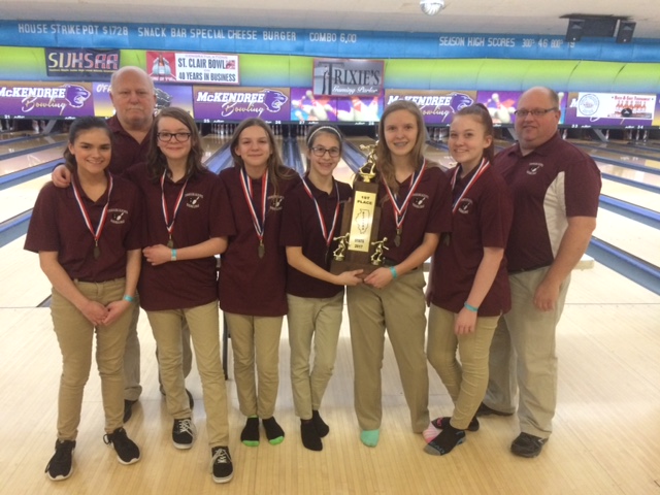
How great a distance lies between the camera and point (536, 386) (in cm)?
174

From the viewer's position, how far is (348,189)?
1.66 meters

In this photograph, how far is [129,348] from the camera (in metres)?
1.92

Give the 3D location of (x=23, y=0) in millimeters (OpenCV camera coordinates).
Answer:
(-3791, -3052, 6043)

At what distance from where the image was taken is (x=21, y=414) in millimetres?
1878

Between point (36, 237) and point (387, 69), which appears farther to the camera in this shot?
point (387, 69)

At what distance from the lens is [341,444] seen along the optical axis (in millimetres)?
1785

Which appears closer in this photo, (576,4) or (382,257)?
(382,257)

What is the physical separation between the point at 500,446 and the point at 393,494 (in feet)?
1.59

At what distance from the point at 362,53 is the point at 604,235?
17.3 ft

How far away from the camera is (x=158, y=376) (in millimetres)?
2166

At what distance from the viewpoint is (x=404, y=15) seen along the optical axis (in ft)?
22.2

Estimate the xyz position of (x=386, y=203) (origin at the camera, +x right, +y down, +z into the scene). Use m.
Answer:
(0.18, -0.14, 1.58)

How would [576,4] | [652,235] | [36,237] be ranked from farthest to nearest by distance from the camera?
[576,4] > [652,235] > [36,237]

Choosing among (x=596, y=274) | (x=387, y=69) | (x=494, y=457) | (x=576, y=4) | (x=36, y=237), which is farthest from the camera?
(x=387, y=69)

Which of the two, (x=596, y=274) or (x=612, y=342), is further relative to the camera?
(x=596, y=274)

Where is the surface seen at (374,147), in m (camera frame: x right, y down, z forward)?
(0.15, -0.34, 1.66)

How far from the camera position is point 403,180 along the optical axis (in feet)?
5.20

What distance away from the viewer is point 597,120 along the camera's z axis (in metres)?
9.18

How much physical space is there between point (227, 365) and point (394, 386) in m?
0.77

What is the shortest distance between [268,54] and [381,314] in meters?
7.16

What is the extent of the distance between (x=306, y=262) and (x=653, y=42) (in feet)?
31.4

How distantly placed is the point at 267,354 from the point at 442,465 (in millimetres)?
713
